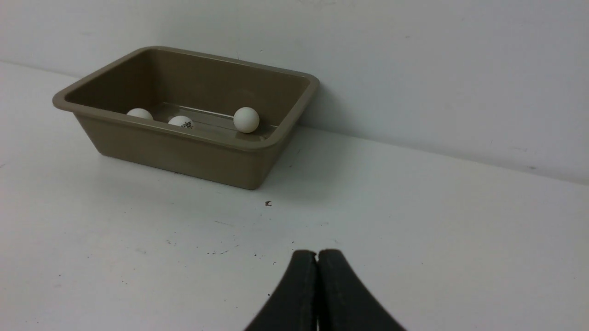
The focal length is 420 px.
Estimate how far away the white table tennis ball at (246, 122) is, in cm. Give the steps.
True size ≈ 4.0 cm
Edges: (246, 107), (246, 133)
Apparent size = 133 − 107 = 26 px
Distance = focal length × true size / apparent size = 420 × 4.0 / 26 = 64.6 cm
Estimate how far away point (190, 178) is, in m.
0.562
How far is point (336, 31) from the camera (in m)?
0.595
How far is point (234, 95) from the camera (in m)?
0.678
